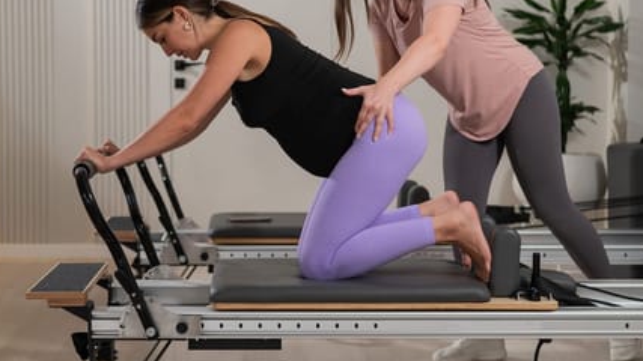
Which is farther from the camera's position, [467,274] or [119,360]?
[119,360]

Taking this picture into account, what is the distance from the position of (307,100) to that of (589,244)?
911 mm

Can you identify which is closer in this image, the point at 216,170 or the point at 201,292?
the point at 201,292

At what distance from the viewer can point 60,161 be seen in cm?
606

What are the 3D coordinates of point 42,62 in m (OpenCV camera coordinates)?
(-1.30, -0.55, 6.00)

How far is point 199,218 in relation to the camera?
20.2 ft

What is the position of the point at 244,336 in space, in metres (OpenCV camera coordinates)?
(-0.18, 0.36, 2.98)

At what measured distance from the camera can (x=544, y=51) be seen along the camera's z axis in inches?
245

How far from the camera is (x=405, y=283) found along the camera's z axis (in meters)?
3.02

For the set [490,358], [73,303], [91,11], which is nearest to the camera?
[73,303]

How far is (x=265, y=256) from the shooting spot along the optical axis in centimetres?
424

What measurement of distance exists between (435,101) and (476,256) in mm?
3166

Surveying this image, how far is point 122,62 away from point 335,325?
334 centimetres

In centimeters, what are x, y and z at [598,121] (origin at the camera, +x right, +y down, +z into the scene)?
(132, -29, 626)

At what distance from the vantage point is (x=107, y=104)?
605 cm

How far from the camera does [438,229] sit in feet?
9.95

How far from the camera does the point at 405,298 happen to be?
9.75ft

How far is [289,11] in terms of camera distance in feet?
20.0

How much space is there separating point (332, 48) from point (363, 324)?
3.27 m

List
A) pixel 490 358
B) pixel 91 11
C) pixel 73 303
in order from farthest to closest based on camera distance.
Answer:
pixel 91 11
pixel 490 358
pixel 73 303

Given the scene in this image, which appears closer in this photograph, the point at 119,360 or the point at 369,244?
the point at 369,244

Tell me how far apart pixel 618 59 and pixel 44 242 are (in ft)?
9.28

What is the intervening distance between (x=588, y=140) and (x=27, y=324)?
3069 mm
